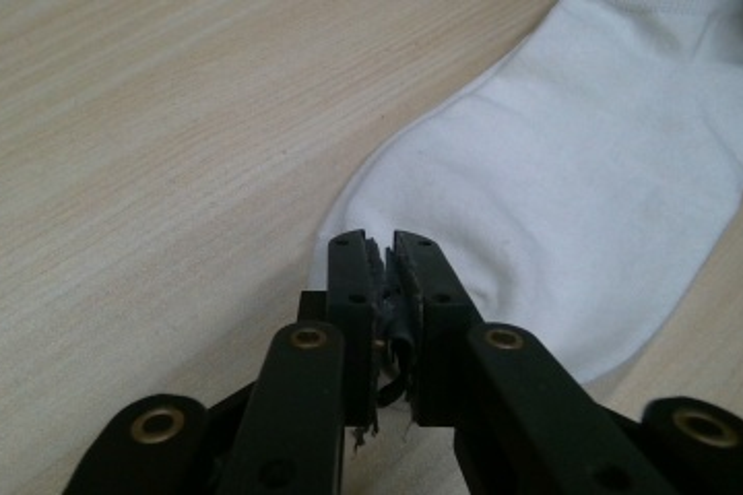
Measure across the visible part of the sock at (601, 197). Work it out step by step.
Actual span ≈ 9.1 cm
Edges: (459, 95), (698, 268)
Span in the image = √((698 - 459)² + (268 - 95)²) = 295 px
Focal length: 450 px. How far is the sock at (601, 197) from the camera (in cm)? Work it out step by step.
Depth = focal length · actual span / span in the image = 450 · 9.1 / 295 = 13.9 cm
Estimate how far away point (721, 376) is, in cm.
12.3
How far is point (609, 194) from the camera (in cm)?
13.4
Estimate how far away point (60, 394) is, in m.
0.099
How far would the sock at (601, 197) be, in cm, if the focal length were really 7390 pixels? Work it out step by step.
Depth = focal length · actual span / span in the image = 7390 · 9.1 / 295 = 228.0 cm
